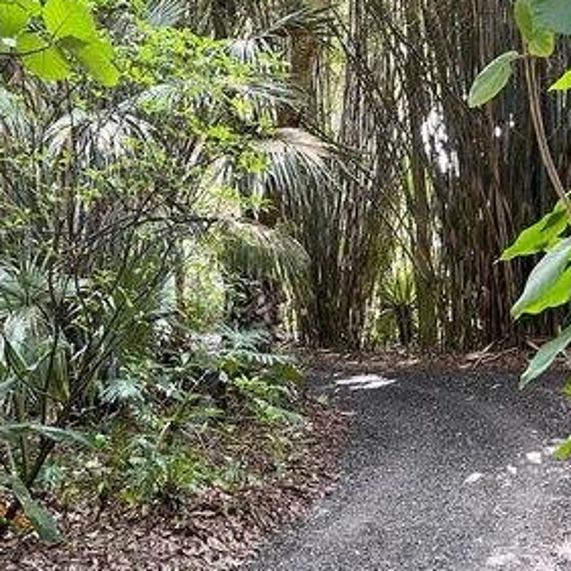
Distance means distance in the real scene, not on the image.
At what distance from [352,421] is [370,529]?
1.21 meters

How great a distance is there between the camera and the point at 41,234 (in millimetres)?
3733

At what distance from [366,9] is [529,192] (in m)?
1.36

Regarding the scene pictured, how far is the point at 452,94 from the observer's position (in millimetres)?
5455

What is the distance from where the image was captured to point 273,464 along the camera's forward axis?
13.2ft

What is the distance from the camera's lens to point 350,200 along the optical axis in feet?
19.7

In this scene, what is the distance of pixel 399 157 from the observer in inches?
232

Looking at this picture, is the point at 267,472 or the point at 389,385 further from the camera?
the point at 389,385

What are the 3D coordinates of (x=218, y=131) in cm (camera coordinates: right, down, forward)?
(-23, -53, 356)

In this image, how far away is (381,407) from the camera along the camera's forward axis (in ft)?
15.9

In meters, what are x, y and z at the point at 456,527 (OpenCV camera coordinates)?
(0.53, 0.74, 3.39)

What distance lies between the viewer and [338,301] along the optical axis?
20.6ft

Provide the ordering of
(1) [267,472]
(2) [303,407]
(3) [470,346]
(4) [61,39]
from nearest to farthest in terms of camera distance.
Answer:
1. (4) [61,39]
2. (1) [267,472]
3. (2) [303,407]
4. (3) [470,346]

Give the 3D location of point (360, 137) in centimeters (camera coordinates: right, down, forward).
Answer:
(43, -86, 603)

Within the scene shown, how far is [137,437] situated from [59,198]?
35.2 inches

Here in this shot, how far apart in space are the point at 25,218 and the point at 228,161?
3.36 ft

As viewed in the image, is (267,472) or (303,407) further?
(303,407)

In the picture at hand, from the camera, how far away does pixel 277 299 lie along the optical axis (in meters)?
5.34

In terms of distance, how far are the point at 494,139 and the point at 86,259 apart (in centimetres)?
246

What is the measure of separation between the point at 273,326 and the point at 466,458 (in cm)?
143

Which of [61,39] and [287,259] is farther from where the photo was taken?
[287,259]

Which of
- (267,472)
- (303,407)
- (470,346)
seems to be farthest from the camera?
(470,346)

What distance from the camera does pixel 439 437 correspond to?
14.2 feet
